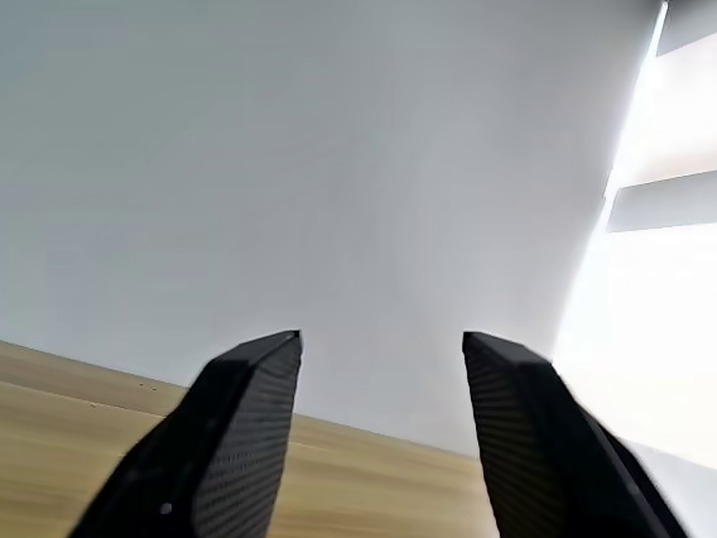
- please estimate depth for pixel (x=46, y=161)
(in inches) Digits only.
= 17.4
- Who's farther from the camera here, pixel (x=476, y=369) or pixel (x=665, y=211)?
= pixel (x=665, y=211)
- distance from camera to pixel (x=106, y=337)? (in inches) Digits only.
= 19.5
